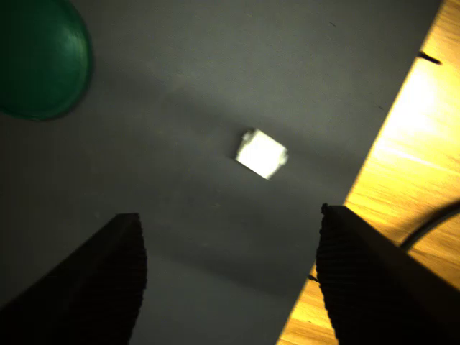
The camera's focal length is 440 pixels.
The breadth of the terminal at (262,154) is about 1.1 inches.
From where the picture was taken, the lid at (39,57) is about 9.8 inches away.
